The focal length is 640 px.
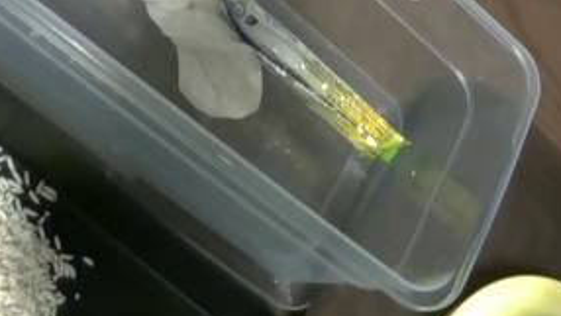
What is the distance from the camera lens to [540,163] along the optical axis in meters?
0.435

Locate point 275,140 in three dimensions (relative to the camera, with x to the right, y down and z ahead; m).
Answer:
(-0.004, -0.009, 0.333)

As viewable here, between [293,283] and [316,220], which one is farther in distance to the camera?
[293,283]

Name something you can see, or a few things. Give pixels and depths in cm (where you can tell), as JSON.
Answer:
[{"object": "clear tub", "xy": [446, 50]}, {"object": "crumpled white tissue", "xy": [212, 59], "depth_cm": 29.8}, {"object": "greenish snack wrapper", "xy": [310, 89], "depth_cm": 31.6}]

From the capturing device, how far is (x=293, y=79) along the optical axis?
0.314 metres

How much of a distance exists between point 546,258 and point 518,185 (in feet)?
0.159

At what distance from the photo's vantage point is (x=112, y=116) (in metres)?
0.233

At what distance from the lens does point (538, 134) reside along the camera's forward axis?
0.438m

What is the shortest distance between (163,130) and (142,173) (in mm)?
67

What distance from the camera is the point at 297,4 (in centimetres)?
35.7

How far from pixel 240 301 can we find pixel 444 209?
9.9 centimetres

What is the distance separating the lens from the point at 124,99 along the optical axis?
211 mm

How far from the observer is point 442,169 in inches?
12.02

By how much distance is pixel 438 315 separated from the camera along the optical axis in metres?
0.371

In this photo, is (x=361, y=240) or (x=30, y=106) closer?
(x=30, y=106)

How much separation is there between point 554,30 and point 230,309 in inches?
12.67

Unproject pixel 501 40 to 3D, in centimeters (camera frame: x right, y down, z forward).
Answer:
(9.6, -5.2, 29.0)

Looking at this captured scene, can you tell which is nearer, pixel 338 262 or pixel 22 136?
pixel 338 262
